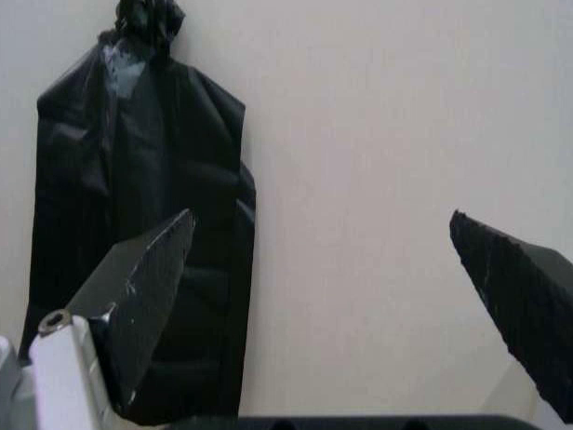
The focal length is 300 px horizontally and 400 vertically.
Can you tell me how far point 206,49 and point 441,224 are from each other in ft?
1.133

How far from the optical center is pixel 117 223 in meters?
0.376

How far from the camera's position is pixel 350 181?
391 millimetres

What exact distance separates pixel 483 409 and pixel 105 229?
53.8 centimetres

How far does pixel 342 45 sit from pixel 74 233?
1.306 ft

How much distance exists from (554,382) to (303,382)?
385 mm

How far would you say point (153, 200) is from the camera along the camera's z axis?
0.373m

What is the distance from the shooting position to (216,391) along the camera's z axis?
40.8cm

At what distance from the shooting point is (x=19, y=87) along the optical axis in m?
0.423

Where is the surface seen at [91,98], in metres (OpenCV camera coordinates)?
(-0.238, -0.107, 0.368)

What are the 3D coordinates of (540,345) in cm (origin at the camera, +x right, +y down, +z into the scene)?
(7.0, 2.7, 8.3)

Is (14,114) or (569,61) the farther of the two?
(14,114)

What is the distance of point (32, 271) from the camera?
1.370 feet

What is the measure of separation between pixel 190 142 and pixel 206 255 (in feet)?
0.356

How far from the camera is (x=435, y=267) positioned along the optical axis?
391 mm

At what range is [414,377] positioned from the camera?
413 mm

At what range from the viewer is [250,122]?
1.301 ft

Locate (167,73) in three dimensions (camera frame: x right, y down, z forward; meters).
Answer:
(-0.143, -0.127, 0.362)

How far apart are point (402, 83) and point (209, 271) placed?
0.983 ft
